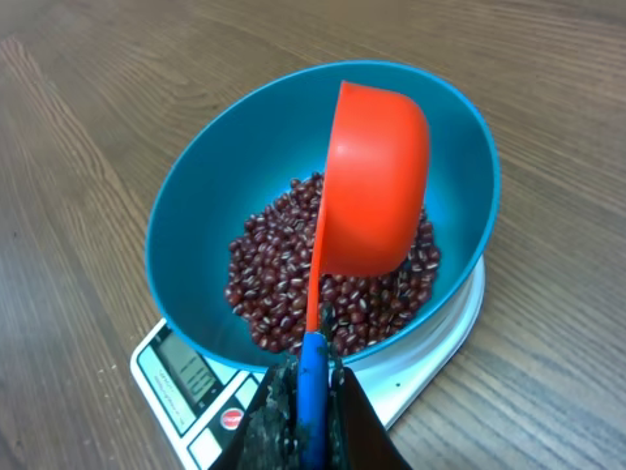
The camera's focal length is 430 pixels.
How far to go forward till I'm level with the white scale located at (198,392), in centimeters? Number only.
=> 11.8
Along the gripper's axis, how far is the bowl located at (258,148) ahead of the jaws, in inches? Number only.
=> 7.4
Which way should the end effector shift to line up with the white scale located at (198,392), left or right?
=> left
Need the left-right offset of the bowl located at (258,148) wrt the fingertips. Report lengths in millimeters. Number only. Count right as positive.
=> -41
